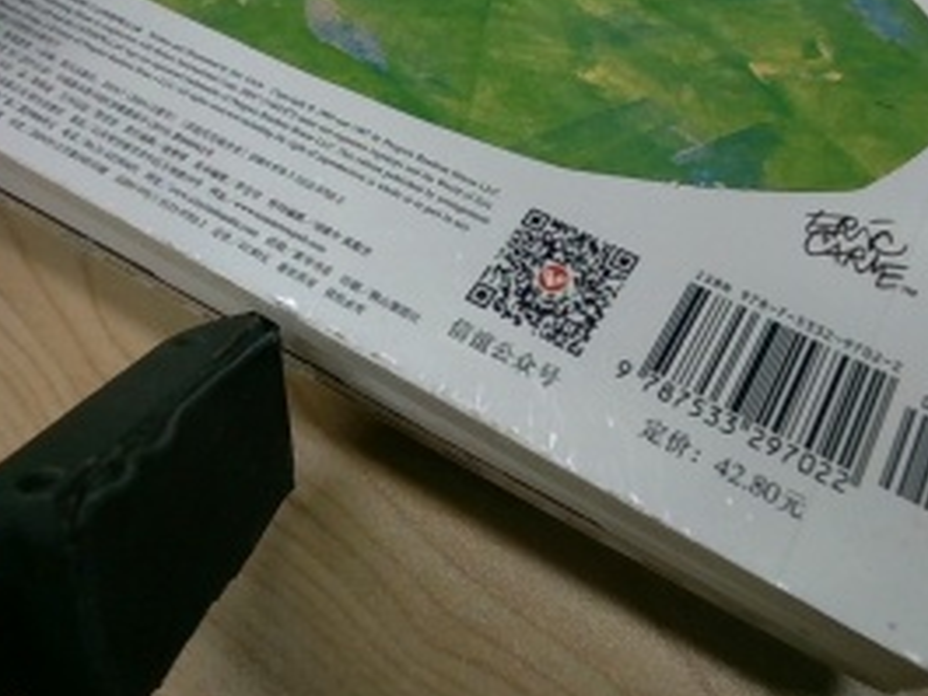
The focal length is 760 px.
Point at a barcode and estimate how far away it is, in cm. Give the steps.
Location: (744, 361)
Opposite edges: (668, 323), (876, 430)
Size in the image = sqrt((876 - 668)**2 + (430 - 323)**2) = 234 px
True size ~ 2.2 cm
Distance from the camera = focal length * true size / size in the image = 760 * 2.2 / 234 = 7.1 cm
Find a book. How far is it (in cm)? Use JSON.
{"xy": [618, 138], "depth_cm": 8.7}
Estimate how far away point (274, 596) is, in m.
0.096
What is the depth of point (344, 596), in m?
0.095
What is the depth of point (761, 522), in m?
0.067
